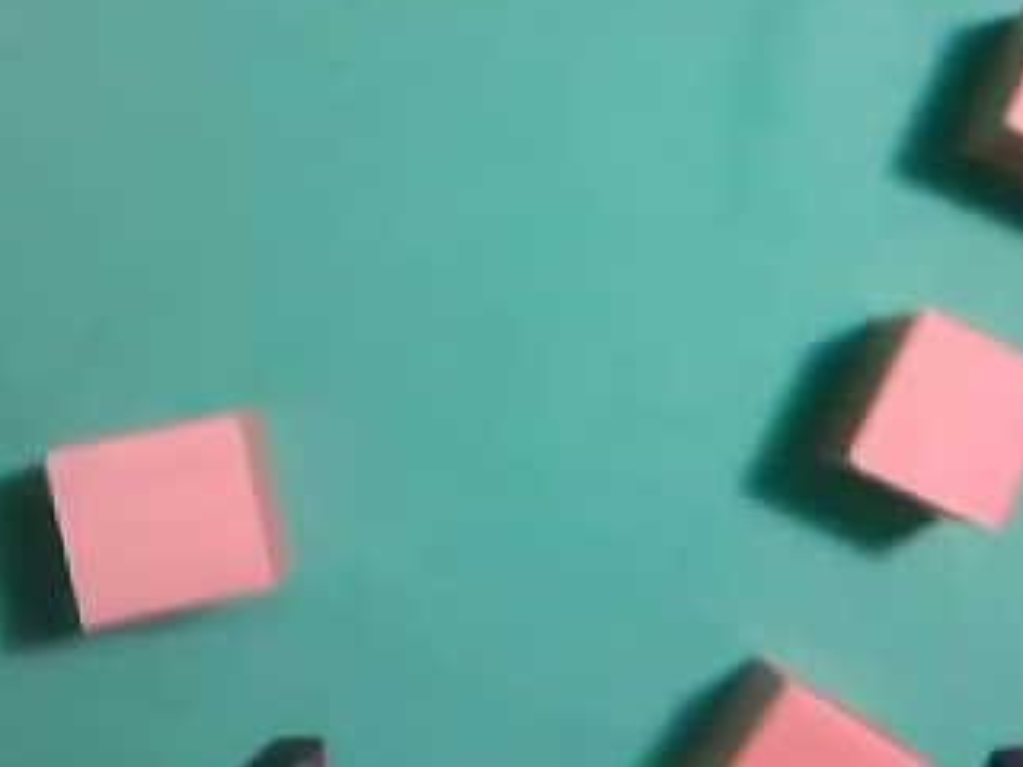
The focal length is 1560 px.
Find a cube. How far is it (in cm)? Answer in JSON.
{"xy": [167, 509], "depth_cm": 25.8}
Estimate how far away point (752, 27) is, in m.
0.306
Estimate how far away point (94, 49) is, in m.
0.291
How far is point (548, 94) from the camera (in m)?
0.301
